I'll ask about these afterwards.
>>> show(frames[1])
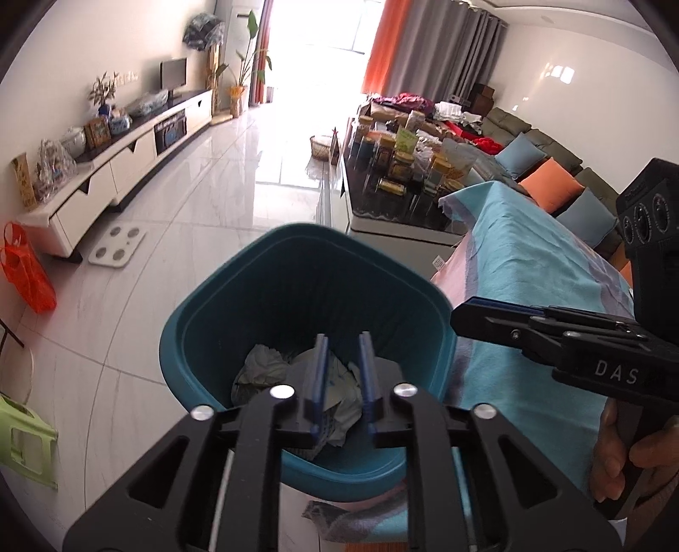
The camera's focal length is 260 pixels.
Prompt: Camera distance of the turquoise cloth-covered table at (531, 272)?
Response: around 20.1 cm

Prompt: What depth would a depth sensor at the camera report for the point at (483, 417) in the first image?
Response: around 6.1 cm

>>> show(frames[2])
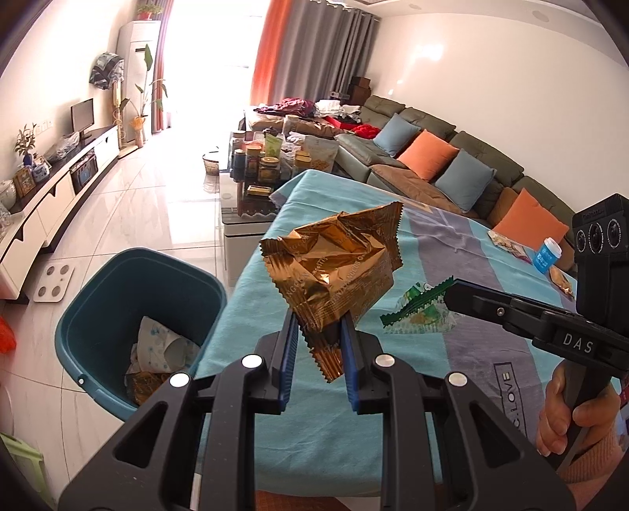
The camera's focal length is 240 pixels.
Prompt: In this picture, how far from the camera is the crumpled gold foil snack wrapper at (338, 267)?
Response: around 12.3 cm

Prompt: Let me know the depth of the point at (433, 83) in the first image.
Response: around 265.5 cm

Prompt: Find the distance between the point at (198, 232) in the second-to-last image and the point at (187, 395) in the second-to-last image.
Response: around 118.9 cm

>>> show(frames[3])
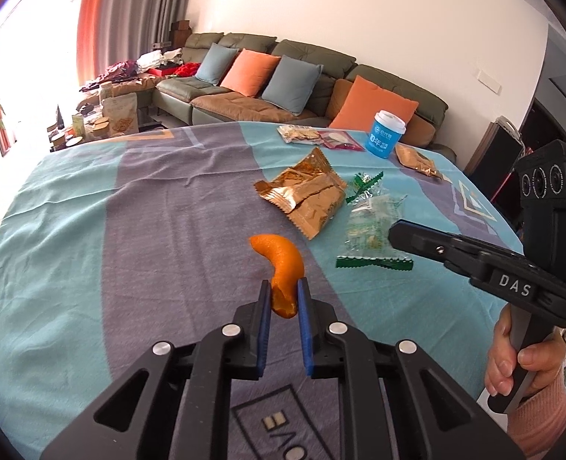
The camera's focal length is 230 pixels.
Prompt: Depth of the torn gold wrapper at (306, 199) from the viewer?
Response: around 20.1 cm

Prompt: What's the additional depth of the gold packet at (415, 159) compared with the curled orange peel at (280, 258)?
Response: around 24.9 cm

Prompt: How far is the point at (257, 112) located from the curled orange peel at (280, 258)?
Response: around 130.5 cm

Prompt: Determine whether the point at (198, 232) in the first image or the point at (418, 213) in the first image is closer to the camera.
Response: the point at (418, 213) in the first image

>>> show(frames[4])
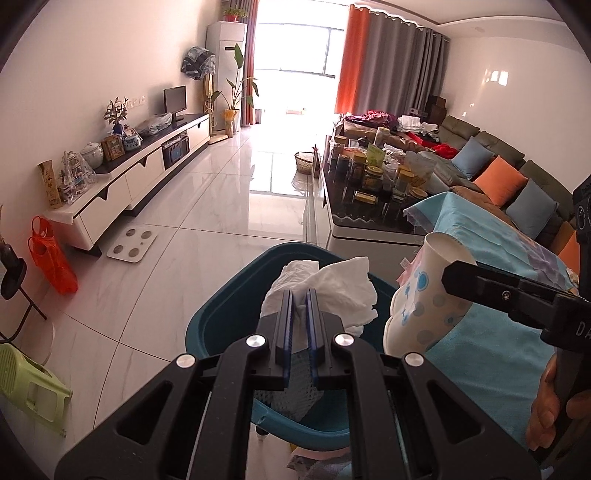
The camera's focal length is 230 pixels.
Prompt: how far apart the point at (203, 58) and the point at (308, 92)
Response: around 192.7 cm

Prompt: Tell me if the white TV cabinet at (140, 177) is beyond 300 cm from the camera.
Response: no

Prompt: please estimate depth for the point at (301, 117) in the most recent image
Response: around 355.0 cm

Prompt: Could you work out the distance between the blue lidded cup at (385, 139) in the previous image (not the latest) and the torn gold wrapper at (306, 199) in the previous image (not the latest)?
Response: around 24.4 cm

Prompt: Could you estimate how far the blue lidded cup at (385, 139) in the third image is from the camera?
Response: around 34.1 cm

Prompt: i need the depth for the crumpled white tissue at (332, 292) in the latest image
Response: around 12.9 cm

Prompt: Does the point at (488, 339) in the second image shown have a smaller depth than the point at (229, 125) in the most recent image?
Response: yes

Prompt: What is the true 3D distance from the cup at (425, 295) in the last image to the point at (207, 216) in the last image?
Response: around 146.9 cm

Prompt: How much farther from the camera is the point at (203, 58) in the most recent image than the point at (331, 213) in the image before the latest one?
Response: 169.7 cm

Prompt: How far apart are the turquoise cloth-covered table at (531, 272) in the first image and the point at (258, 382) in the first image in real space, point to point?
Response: around 31.8 cm

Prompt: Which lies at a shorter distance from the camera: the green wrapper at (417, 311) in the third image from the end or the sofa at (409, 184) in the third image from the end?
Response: the green wrapper

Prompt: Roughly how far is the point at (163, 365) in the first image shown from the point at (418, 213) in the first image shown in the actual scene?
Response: around 84.5 cm

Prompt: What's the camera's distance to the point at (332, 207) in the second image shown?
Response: around 34.0 cm

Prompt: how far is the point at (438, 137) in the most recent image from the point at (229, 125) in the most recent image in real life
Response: around 274.4 cm

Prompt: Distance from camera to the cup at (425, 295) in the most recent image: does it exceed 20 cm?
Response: no

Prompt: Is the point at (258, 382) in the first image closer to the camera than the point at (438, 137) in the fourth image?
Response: yes

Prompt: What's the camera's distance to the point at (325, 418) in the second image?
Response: around 13.5 cm

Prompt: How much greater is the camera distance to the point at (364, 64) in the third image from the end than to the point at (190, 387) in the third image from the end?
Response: around 280.9 cm

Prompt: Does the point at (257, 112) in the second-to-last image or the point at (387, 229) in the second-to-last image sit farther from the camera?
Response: the point at (257, 112) in the second-to-last image

